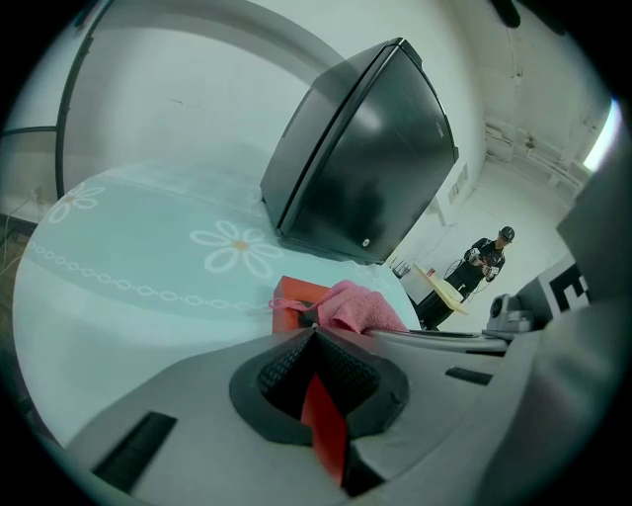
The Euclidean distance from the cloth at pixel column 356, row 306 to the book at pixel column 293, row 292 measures 3.0 inches.
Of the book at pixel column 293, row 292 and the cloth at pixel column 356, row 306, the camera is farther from the book.
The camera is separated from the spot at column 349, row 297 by 5.0 inches.
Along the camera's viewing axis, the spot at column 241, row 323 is 5.4 inches out.
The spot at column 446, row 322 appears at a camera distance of 70.8 inches.
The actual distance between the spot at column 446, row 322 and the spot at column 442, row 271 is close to 33.5 inches.
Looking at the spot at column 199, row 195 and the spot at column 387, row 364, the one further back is the spot at column 199, row 195.
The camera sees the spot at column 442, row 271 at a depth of 81.1 inches.
